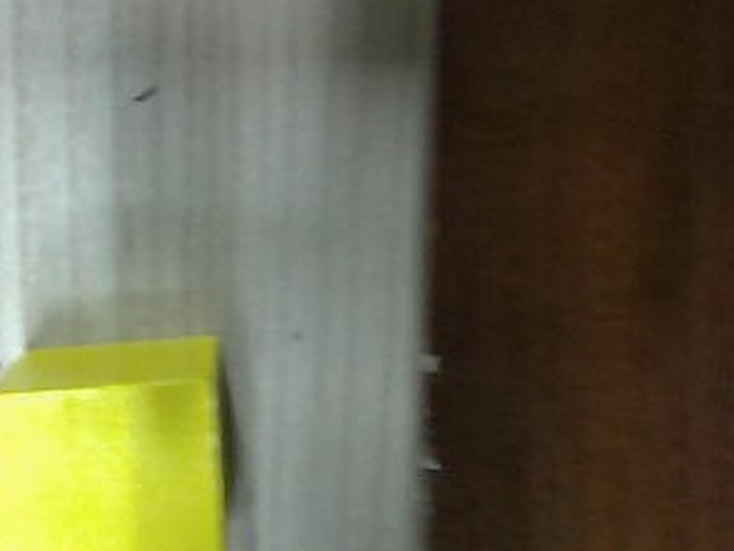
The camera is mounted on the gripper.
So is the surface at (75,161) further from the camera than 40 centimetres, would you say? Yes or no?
no
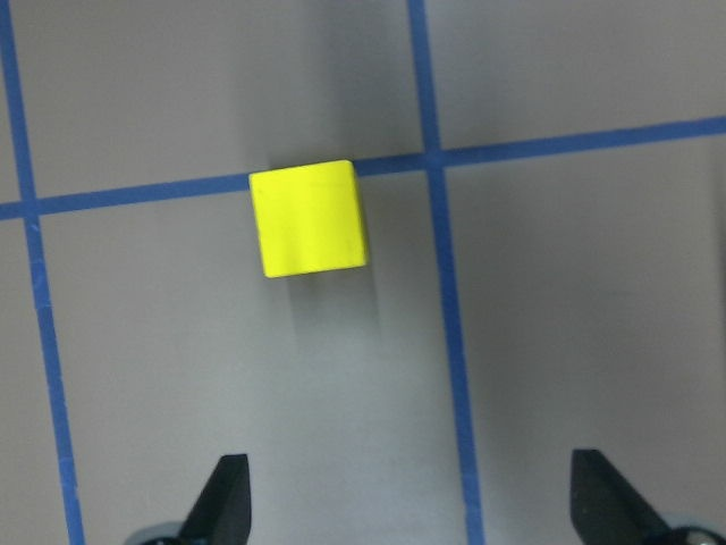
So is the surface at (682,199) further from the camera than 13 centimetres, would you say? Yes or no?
yes
